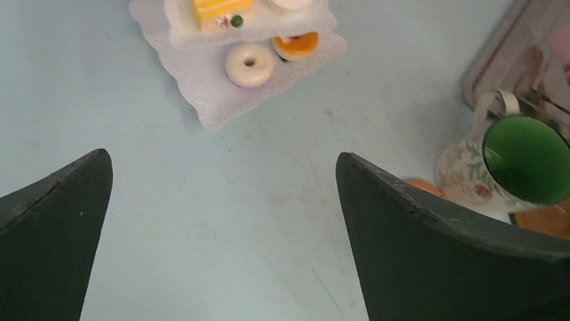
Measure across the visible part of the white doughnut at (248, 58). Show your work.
True size ≈ 6.7 cm
Edge pixels: (225, 65), (273, 65)
Size in pixels = 273 − 225 = 48 px
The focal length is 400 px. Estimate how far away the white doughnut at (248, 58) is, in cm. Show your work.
Depth = focal length × true size / size in pixels = 400 × 6.7 / 48 = 55.8 cm
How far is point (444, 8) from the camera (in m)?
0.629
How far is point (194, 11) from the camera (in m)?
0.454
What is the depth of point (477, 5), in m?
0.632
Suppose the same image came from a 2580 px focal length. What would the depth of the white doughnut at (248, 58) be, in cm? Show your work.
Depth = focal length × true size / size in pixels = 2580 × 6.7 / 48 = 360.1 cm
